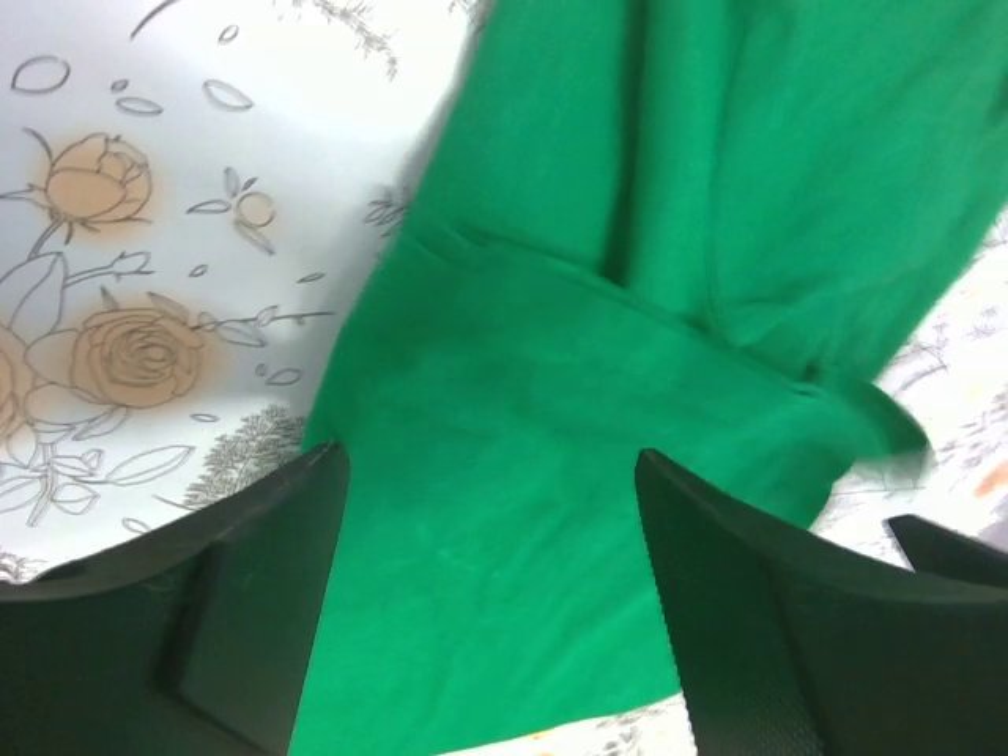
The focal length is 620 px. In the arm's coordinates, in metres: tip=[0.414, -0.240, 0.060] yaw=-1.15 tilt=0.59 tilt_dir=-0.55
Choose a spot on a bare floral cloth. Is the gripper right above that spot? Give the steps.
Bare floral cloth: at (183, 274)
Where the gripper would land: (439, 403)
Error right in the picture: about -0.053 m
Error up in the picture: about 0.042 m
Picture right, in the arm's axes = (cos(yaw), sin(yaw)) = (cos(-1.15), sin(-1.15)) = (0.408, -0.913)
Picture up, in the arm's axes = (-sin(yaw), cos(yaw)) = (0.913, 0.408)
Move = error right * picture right + error up * picture up = -0.053 * (0.408, -0.913) + 0.042 * (0.913, 0.408) = (0.017, 0.066) m
New position = tip + move = (0.414, -0.240) + (0.017, 0.066) = (0.431, -0.174) m
Length of the move = sqrt(0.017^2 + 0.066^2) = 0.068 m
Lined up (within 0.02 m)? 0.068 >= 0.02, so no
